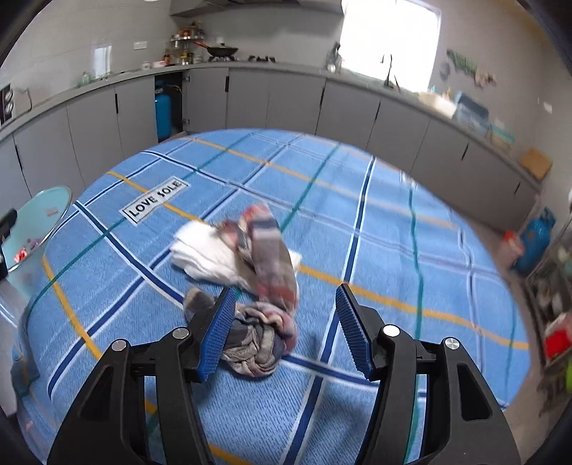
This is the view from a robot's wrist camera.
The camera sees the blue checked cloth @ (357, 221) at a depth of 249 mm.
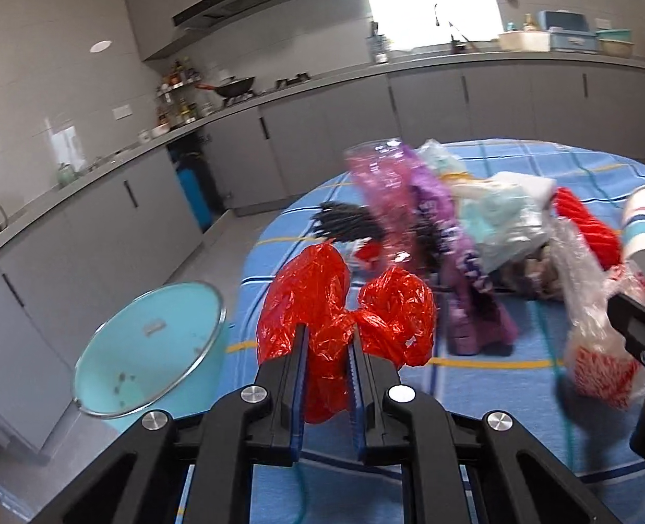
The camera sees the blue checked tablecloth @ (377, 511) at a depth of 135 mm.
